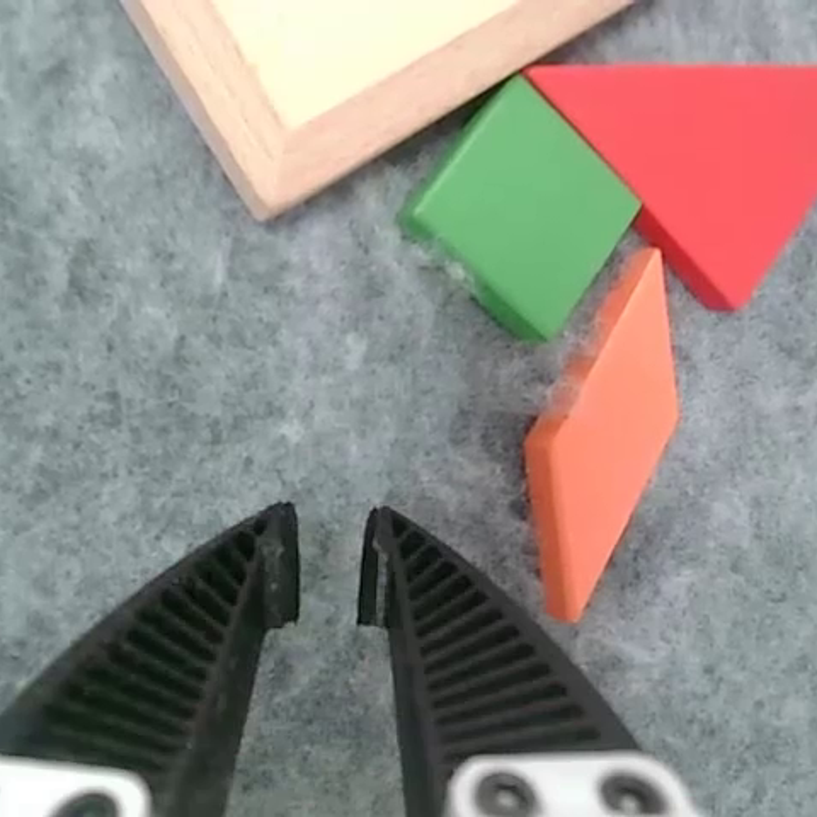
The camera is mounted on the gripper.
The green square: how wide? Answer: About 35 millimeters.
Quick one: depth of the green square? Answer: About 133 millimeters.
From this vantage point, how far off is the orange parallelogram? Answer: About 141 millimeters.
